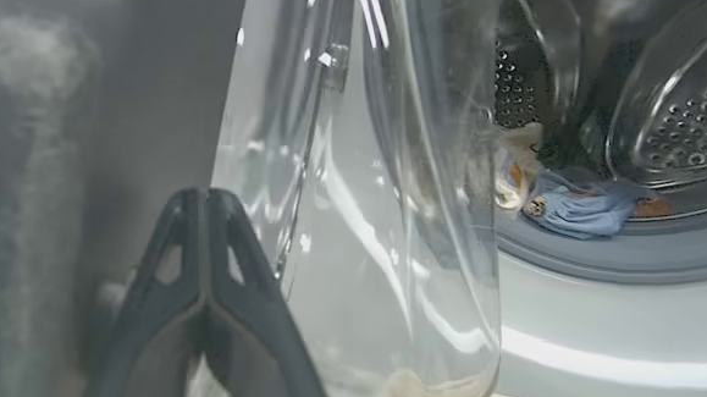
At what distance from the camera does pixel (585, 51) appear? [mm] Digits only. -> 795
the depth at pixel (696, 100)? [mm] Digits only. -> 770
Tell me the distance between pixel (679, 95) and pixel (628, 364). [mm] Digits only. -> 376
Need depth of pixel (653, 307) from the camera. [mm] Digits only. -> 523
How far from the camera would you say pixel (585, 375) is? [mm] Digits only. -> 547
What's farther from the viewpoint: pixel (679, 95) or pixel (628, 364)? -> pixel (679, 95)
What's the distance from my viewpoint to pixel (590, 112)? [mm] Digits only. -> 834
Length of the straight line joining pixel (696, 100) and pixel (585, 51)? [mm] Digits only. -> 130
